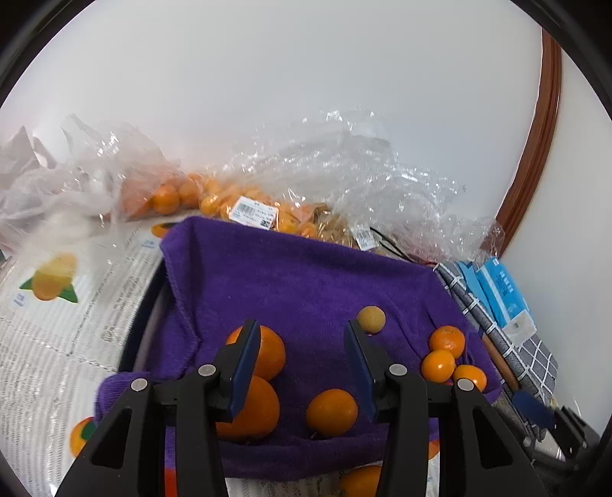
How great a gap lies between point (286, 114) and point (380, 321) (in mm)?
323

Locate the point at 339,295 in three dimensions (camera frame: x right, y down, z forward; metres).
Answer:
(0.041, 0.033, 0.251)

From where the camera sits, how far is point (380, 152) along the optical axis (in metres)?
0.361

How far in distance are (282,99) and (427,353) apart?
0.396 metres

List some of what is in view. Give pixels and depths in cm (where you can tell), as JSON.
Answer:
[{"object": "fruit-printed cover", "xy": [57, 344]}, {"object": "purple towel", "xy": [298, 283], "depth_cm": 24.6}]

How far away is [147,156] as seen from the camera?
0.203 meters

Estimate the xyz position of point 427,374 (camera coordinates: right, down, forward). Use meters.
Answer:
(0.117, 0.102, 0.180)

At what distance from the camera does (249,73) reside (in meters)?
0.263

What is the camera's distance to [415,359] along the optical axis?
20.3 centimetres

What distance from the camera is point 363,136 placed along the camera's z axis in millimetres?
349

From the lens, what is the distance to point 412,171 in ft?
1.137

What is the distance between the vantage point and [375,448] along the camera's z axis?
101 millimetres

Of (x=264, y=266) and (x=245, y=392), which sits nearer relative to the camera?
(x=245, y=392)

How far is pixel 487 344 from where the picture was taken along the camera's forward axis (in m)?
0.226

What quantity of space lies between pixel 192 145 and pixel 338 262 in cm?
29.1

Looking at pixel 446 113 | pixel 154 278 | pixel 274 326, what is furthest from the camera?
pixel 446 113

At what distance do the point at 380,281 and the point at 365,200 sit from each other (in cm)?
14.3

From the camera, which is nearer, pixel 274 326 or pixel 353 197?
pixel 274 326
